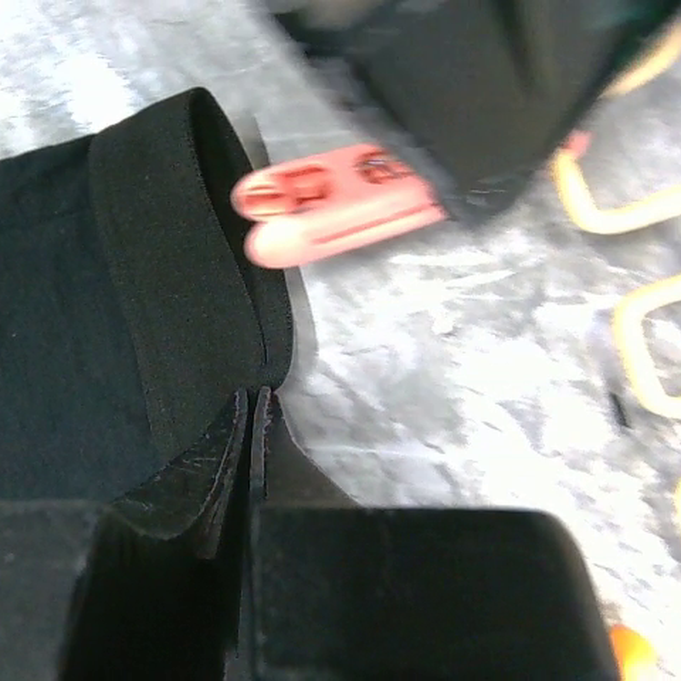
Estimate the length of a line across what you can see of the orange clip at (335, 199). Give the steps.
Actual span ~ 2.2 cm
Opposite edges: (323, 154), (350, 248)
Apparent span = sqrt((350 - 323)**2 + (248 - 154)**2) = 98 px
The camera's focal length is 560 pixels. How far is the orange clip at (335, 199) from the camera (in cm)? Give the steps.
Depth = focal length * actual span / apparent span = 560 * 2.2 / 98 = 12.6 cm
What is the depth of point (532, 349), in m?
0.149
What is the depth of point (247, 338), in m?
0.149
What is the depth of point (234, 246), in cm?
14.5
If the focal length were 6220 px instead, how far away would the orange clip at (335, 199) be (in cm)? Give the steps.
Depth = focal length * actual span / apparent span = 6220 * 2.2 / 98 = 139.6 cm
